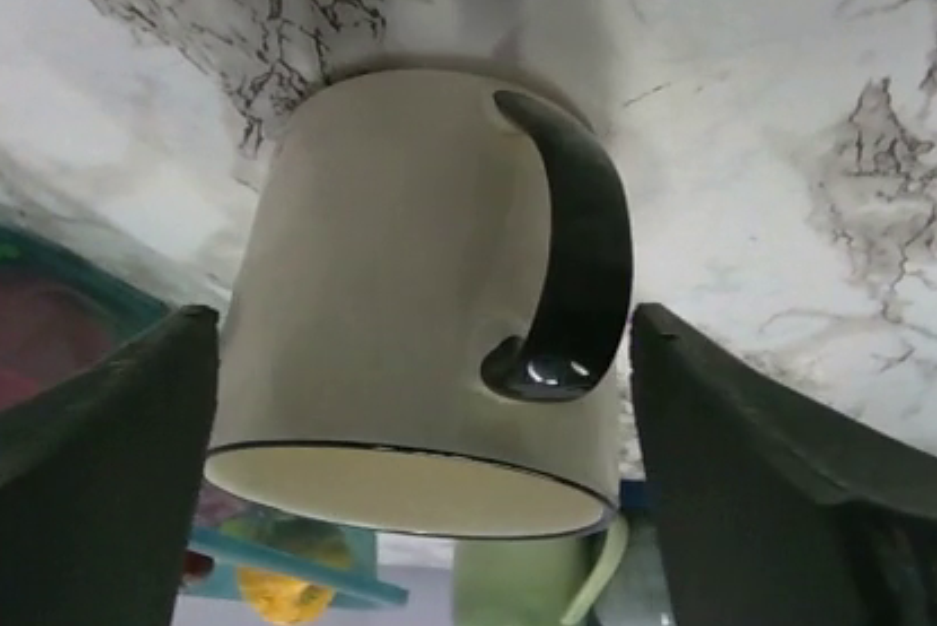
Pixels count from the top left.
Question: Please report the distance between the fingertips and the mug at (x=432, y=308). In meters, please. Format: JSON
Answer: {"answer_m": 0.010}

